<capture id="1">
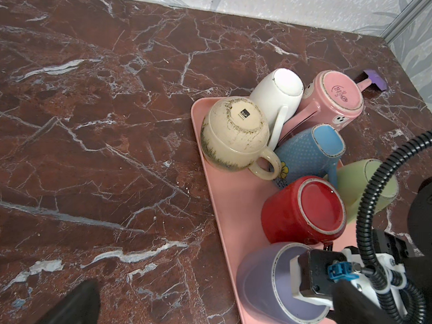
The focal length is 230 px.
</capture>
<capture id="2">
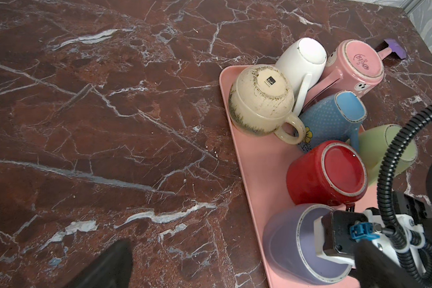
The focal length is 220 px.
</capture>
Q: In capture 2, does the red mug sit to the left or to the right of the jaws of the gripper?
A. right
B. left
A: A.
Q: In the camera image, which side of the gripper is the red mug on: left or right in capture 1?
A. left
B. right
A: B.
